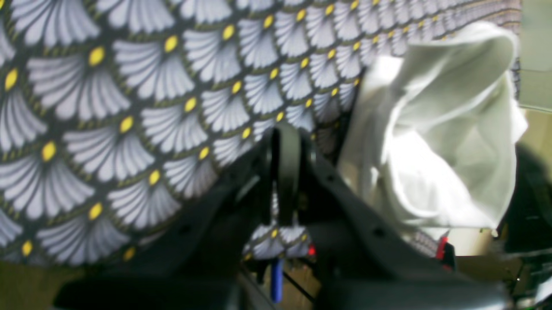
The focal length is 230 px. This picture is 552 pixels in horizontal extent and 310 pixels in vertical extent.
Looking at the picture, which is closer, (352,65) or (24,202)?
(24,202)

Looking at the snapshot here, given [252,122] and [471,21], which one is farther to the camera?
[471,21]

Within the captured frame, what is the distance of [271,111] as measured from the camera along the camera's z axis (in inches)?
5.87

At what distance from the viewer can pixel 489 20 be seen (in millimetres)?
350

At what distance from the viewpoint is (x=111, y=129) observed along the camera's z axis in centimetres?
9.9

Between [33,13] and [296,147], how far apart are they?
0.104 metres

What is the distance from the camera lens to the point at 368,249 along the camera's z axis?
5.9 centimetres

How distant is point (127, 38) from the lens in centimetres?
9.4

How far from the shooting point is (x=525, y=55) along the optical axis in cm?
57.5

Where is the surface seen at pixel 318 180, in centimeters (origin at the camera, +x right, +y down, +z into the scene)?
(1.4, 0.9, 8.7)

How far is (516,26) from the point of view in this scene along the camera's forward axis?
1.491 ft

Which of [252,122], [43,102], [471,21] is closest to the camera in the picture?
[43,102]

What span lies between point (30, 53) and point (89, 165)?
4.4 centimetres

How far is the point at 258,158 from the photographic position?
3.89 inches

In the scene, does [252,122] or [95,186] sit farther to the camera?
[252,122]

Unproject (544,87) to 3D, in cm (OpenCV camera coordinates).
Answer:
(66.1, -17.7, 57.3)

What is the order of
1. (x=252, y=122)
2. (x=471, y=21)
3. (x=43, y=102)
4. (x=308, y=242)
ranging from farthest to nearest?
(x=471, y=21) > (x=308, y=242) > (x=252, y=122) > (x=43, y=102)

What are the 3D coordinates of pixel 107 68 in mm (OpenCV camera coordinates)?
(-69, -36, 93)

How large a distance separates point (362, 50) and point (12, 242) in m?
0.232

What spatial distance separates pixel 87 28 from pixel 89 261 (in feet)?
0.328

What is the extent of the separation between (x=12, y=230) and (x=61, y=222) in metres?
0.015

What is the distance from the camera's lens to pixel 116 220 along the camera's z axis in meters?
0.109
